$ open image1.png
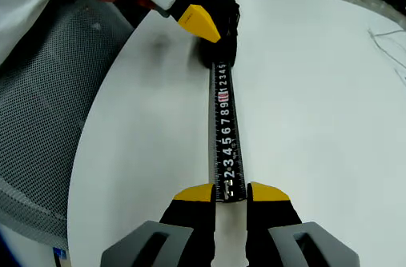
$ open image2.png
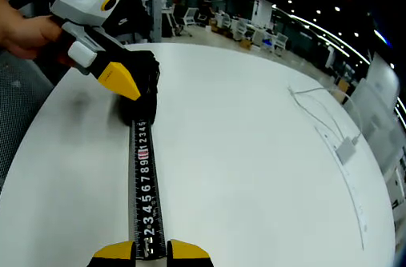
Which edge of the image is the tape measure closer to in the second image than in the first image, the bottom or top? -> bottom
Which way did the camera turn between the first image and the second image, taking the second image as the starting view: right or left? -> left
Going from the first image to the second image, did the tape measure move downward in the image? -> yes
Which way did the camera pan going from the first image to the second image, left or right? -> right
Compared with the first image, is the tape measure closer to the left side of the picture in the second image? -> yes
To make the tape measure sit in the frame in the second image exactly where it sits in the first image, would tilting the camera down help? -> yes
